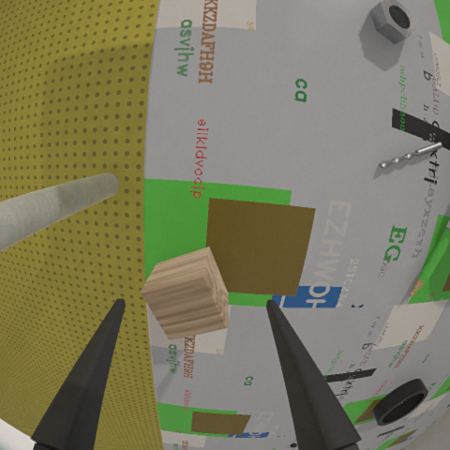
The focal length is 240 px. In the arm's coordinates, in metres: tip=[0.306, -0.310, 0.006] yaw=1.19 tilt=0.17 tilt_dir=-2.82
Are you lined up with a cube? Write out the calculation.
Cube: at (187, 295)
Where the gripper would land: (199, 286)
Error right in the picture ≈ -0.006 m
Error up in the picture ≈ -0.007 m
Picture right, in the arm's axes = (cos(yaw), sin(yaw)) = (cos(1.19), sin(1.19)) = (0.372, 0.928)
Picture up, in the arm's axes = (-sin(yaw), cos(yaw)) = (-0.928, 0.372)
Move = error right * picture right + error up * picture up = -0.006 * (0.372, 0.928) + (-0.007) * (-0.928, 0.372) = (0.004, -0.008) m
Goal = tip + move = (0.306, -0.310) + (0.004, -0.008) = (0.310, -0.318) m
Length of the move = sqrt(0.004^2 + (-0.008)^2) = 0.009 m
Lined up (within 0.02 m)? 0.009 < 0.02, so yes
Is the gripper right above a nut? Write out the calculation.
Nut: at (386, 27)
Where the gripper would land: (199, 286)
Error right in the picture ≈ 0.127 m
Error up in the picture ≈ 0.179 m
Picture right, in the arm's axes = (cos(yaw), sin(yaw)) = (cos(1.19), sin(1.19)) = (0.372, 0.928)
Picture up, in the arm's axes = (-sin(yaw), cos(yaw)) = (-0.928, 0.372)
Move = error right * picture right + error up * picture up = 0.127 * (0.372, 0.928) + 0.179 * (-0.928, 0.372) = (-0.119, 0.184) m
Goal = tip + move = (0.306, -0.310) + (-0.119, 0.184) = (0.187, -0.126) m
Length of the move = sqrt((-0.119)^2 + 0.184^2) = 0.219 m
Lined up (within 0.02 m)? 0.219 >= 0.02, so no
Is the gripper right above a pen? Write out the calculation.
Pen: at (434, 258)
Where the gripper would land: (199, 286)
Error right in the picture ≈ 0.205 m
Error up in the picture ≈ 0.004 m
Picture right, in the arm's axes = (cos(yaw), sin(yaw)) = (cos(1.19), sin(1.19)) = (0.372, 0.928)
Picture up, in the arm's axes = (-sin(yaw), cos(yaw)) = (-0.928, 0.372)
Move = error right * picture right + error up * picture up = 0.205 * (0.372, 0.928) + 0.004 * (-0.928, 0.372) = (0.073, 0.192) m
Goal = tip + move = (0.306, -0.310) + (0.073, 0.192) = (0.379, -0.118) m
Length of the move = sqrt(0.073^2 + 0.192^2) = 0.205 m
Lined up (within 0.02 m)? 0.205 >= 0.02, so no
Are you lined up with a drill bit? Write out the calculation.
Drill bit: at (412, 155)
Where the gripper would land: (199, 286)
Error right in the picture ≈ 0.152 m
Error up in the picture ≈ 0.085 m
Picture right, in the arm's axes = (cos(yaw), sin(yaw)) = (cos(1.19), sin(1.19)) = (0.372, 0.928)
Picture up, in the arm's axes = (-sin(yaw), cos(yaw)) = (-0.928, 0.372)
Move = error right * picture right + error up * picture up = 0.152 * (0.372, 0.928) + 0.085 * (-0.928, 0.372) = (-0.022, 0.173) m
Goal = tip + move = (0.306, -0.310) + (-0.022, 0.173) = (0.284, -0.137) m
Length of the move = sqrt((-0.022)^2 + 0.173^2) = 0.174 m
Lined up (within 0.02 m)? 0.174 >= 0.02, so no
